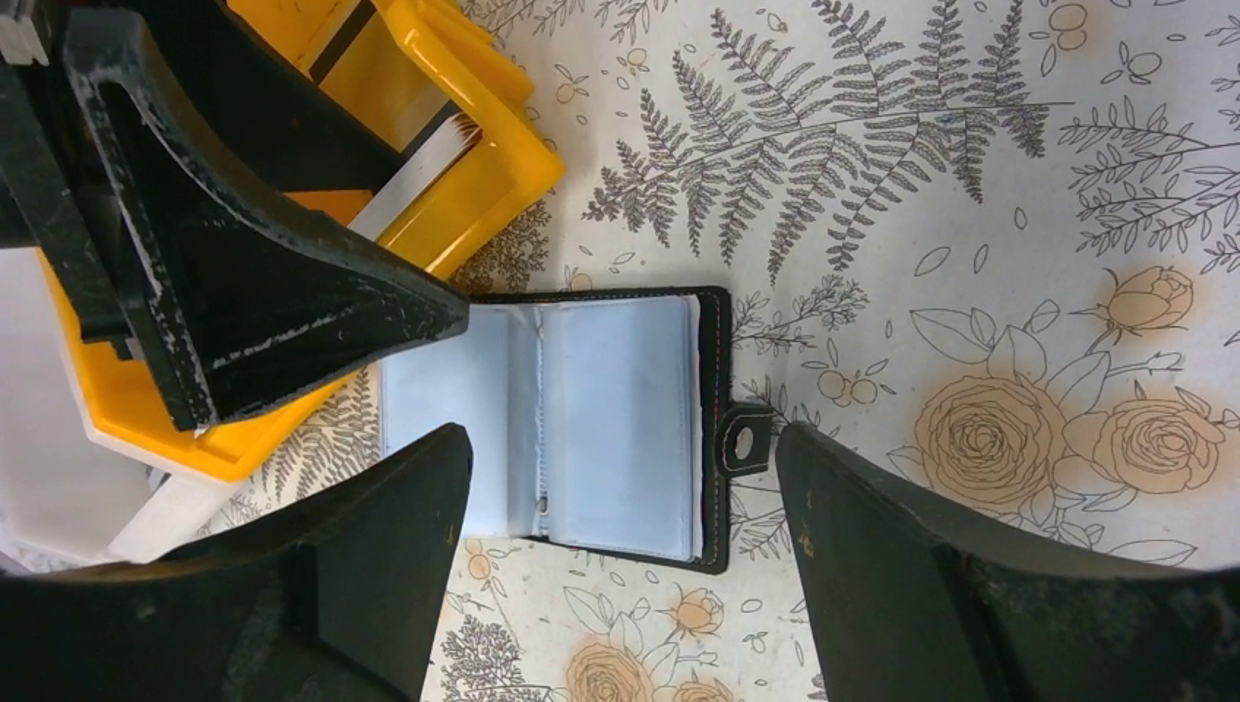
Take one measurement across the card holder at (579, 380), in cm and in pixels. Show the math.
Real span ≈ 15.3 cm
Opposite edges: (382, 430), (768, 430)
Apparent span = 768 - 382 = 386 px
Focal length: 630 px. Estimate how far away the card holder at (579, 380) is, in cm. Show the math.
Distance = focal length × real span / apparent span = 630 × 15.3 / 386 = 25.0 cm
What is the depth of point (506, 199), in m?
0.234
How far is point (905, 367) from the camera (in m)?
0.201
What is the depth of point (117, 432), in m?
0.286
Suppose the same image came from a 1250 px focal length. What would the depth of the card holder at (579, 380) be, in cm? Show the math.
Distance = focal length × real span / apparent span = 1250 × 15.3 / 386 = 49.5 cm
